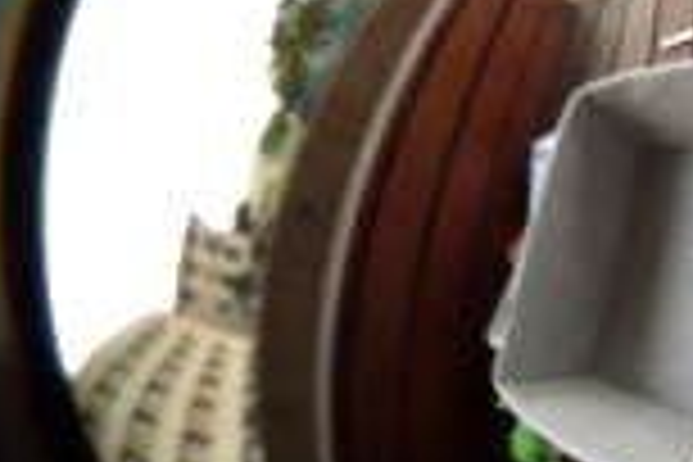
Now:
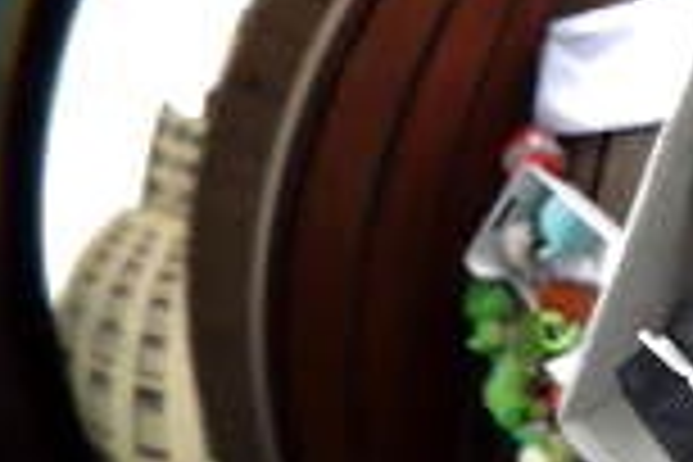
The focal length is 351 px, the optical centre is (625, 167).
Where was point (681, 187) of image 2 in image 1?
[553, 262]
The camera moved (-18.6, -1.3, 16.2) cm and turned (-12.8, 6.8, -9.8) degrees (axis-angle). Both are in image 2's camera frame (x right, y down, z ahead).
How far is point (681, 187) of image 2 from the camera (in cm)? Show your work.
Same point in image 1: (553, 262)
Lens distortion: small
With the camera's turn undone = (553, 262) rotated by (12.8, -6.8, 9.8) degrees = (503, 166)
Disparity in x = 503 − 681 = -178 px
Pixels from centre = 503 − 625 = -122 px
Depth = (focal length × move right − pixels from centre × move ahead) ÷ disparity = (351 × (-18.6) − (-122) × 16.2) ÷ (-178) = (-6528.6 − (-1976.4)) ÷ (-178) = -4552.2 ÷ (-178) = 25.6 cm
